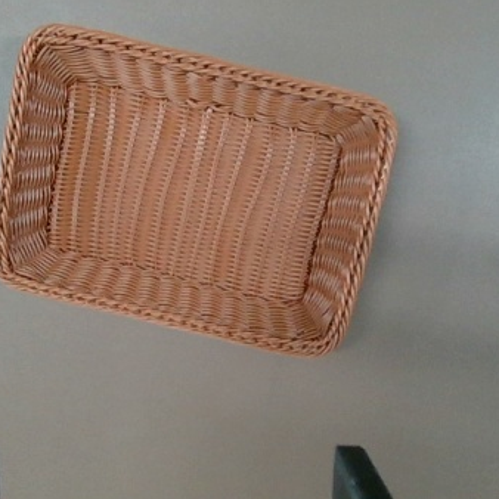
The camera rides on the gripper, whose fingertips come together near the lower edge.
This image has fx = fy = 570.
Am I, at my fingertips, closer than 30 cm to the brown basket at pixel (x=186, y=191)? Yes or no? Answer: no
